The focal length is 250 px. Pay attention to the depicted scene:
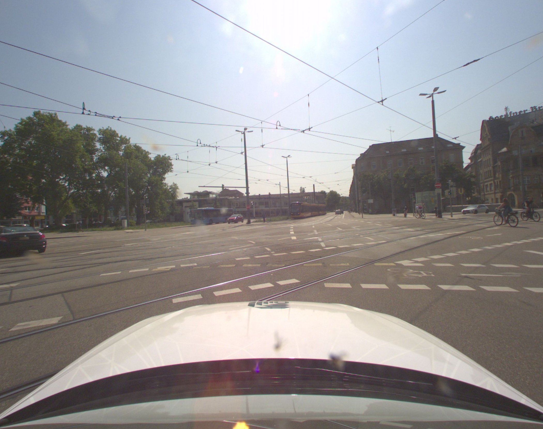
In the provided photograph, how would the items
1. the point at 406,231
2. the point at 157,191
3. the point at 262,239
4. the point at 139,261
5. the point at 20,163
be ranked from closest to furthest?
the point at 139,261
the point at 262,239
the point at 406,231
the point at 20,163
the point at 157,191

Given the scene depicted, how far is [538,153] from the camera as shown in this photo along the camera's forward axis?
57576mm

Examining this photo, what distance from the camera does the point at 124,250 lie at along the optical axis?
38.7 ft

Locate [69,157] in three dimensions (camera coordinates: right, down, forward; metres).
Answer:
(-31.96, -8.83, 38.45)

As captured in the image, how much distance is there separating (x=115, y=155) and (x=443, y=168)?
221 feet

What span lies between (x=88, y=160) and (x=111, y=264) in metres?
44.2

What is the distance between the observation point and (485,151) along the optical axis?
8067 centimetres

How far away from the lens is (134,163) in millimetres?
49310

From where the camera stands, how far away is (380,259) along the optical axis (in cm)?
718

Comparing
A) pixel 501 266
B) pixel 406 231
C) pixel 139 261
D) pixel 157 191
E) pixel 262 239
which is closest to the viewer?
pixel 501 266

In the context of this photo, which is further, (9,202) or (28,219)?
(28,219)

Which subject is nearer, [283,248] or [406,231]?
[283,248]

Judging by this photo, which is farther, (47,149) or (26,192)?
(26,192)

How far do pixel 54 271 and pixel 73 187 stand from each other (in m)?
55.1

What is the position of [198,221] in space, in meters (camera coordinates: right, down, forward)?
(-12.51, 1.18, 42.41)

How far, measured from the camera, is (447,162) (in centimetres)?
5603

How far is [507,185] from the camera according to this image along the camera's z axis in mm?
65959

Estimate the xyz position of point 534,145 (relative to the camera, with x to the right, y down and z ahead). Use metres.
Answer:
(63.65, -16.64, 61.99)

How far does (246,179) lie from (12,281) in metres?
31.2

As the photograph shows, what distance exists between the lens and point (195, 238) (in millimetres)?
17092

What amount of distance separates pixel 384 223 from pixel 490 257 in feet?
53.9

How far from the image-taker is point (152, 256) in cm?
980

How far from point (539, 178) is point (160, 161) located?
87.5 meters
